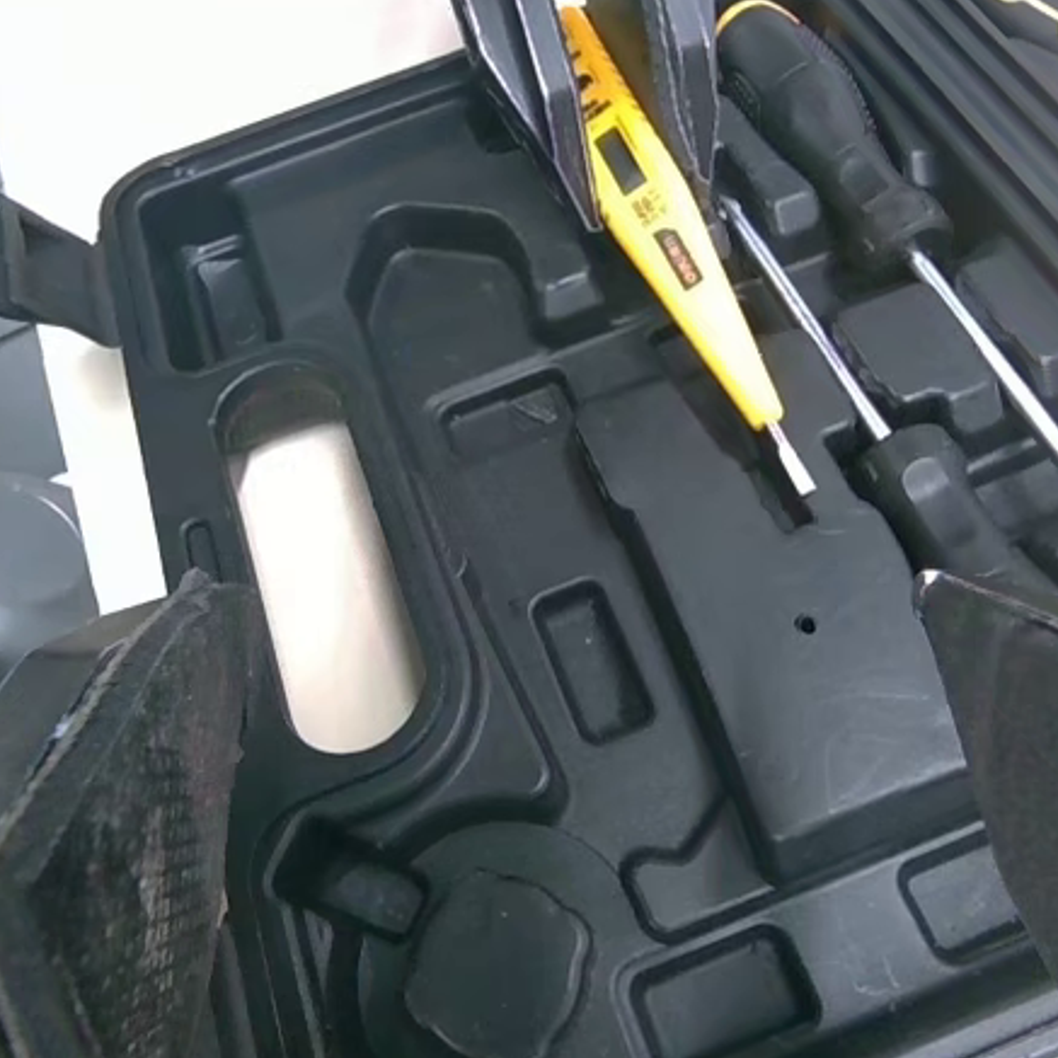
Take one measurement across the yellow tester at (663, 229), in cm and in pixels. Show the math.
Real size: about 1.6 cm
Edge pixels: (626, 250), (698, 211)
Size in pixels = sqrt((698 - 626)^2 + (250 - 211)^2) = 82 px
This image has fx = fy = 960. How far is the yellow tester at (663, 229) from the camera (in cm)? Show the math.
Depth = focal length * real size / size in pixels = 960 * 1.6 / 82 = 18.7 cm
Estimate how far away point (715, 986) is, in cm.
14.3
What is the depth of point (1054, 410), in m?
0.181
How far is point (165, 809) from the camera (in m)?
0.072
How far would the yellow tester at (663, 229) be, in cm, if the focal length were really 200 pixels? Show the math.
Depth = focal length * real size / size in pixels = 200 * 1.6 / 82 = 3.9 cm
